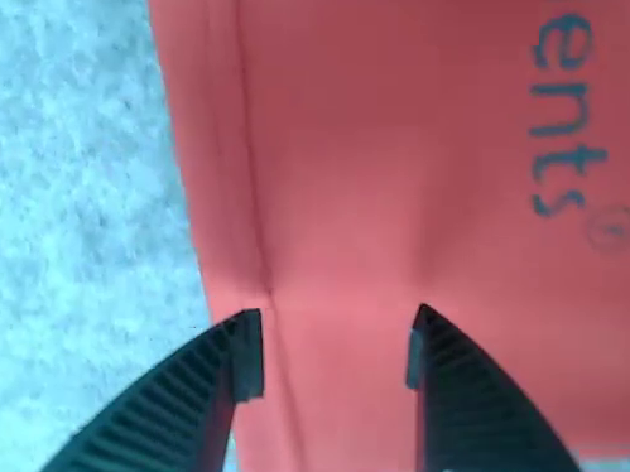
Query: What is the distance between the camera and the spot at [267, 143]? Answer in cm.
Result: 12.2
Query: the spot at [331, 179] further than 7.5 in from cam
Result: no
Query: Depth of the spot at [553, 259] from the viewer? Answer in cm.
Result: 13.4
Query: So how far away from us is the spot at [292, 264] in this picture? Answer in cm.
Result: 13.3
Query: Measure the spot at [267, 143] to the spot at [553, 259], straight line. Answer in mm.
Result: 71
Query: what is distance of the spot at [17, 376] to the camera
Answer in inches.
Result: 6.0
